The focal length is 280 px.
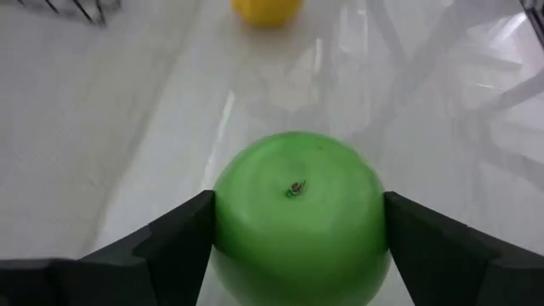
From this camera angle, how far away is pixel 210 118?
0.19 meters

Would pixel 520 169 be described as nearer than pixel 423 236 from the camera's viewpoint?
No

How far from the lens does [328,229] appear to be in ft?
0.27

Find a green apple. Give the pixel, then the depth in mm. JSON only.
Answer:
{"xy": [297, 216], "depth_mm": 85}

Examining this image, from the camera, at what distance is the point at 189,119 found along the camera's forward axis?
0.18 metres

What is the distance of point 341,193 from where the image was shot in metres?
0.09

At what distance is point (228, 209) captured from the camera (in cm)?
9.2

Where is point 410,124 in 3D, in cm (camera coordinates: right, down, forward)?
(10.2, -2.3, 20.5)

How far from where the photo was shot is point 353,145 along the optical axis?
0.19m

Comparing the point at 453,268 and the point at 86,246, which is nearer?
the point at 453,268

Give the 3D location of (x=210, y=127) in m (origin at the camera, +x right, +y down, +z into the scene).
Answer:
(-0.043, -0.018, 0.183)

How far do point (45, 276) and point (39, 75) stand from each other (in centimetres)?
21.4

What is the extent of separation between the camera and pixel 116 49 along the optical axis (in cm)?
20.7

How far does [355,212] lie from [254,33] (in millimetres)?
194

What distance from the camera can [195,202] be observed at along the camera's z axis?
3.66 inches

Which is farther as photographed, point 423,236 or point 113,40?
point 113,40

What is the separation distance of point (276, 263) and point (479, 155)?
0.19 m

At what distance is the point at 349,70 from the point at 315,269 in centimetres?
18.3
